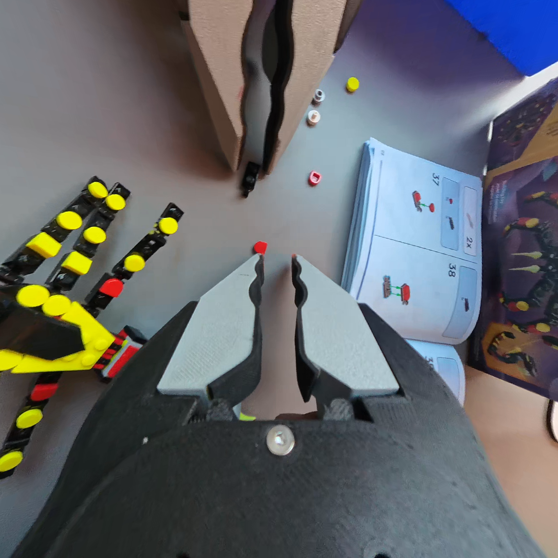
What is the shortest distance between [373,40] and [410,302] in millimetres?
187

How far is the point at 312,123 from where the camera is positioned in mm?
157

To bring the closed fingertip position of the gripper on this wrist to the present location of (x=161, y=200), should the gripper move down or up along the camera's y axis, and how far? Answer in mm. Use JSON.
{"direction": "up", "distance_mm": 34}

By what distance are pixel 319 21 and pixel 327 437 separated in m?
0.154

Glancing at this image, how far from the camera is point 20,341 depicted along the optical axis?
0.088 m

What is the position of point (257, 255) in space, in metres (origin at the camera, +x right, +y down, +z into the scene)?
(-0.012, -0.013, 0.129)

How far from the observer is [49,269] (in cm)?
13.1

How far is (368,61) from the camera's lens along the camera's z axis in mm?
166

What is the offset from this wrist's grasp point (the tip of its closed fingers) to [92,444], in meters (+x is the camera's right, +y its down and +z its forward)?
(-0.041, 0.051, -0.101)

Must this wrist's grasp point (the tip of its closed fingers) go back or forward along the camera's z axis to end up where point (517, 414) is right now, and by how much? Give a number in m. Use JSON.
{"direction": "forward", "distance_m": 0.050}

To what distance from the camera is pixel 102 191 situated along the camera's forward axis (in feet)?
0.408

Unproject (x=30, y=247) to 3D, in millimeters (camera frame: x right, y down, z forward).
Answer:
(-102, -13, 96)

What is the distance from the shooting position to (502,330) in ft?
0.540

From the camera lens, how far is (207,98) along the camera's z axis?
0.112m

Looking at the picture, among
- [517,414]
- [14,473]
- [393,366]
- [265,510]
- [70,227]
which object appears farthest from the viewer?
[517,414]

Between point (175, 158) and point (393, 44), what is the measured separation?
177 millimetres

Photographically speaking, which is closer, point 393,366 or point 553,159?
point 393,366

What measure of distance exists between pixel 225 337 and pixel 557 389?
0.629ft

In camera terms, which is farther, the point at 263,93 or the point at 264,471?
the point at 263,93

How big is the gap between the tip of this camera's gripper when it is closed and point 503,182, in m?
0.178

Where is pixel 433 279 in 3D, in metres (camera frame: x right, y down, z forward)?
(0.107, 0.000, 0.163)

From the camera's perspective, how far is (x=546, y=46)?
0.171 m

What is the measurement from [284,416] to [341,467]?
12.8 centimetres

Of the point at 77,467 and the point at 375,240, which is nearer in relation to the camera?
the point at 77,467

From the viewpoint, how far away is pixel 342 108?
163 mm

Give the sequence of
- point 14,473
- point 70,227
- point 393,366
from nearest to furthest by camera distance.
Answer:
point 393,366
point 70,227
point 14,473

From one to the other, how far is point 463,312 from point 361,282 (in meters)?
0.084
